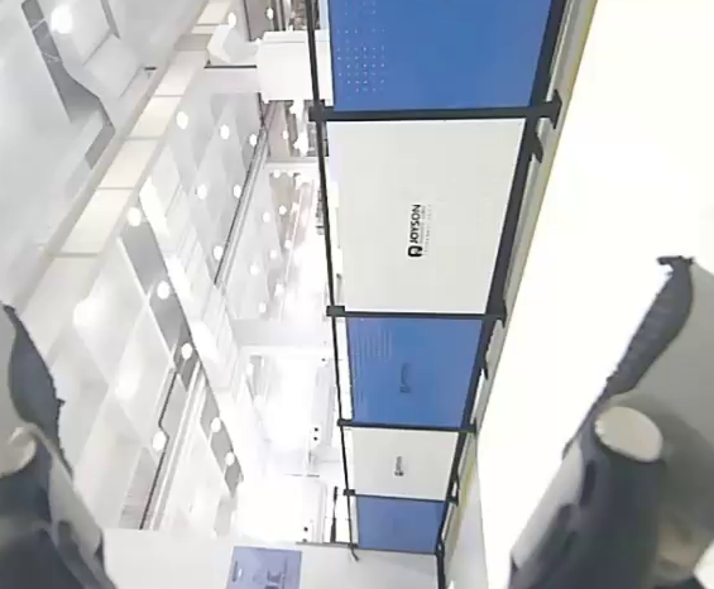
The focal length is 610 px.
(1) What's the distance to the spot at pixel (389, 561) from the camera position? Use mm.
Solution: 5086mm
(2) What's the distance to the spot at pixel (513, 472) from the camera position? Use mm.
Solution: 678mm
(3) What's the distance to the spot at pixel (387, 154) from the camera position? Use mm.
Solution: 2812mm
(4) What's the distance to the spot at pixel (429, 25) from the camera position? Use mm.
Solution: 2309mm
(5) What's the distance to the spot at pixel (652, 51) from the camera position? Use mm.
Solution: 338mm
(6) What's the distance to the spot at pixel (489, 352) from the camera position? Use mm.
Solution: 3921mm
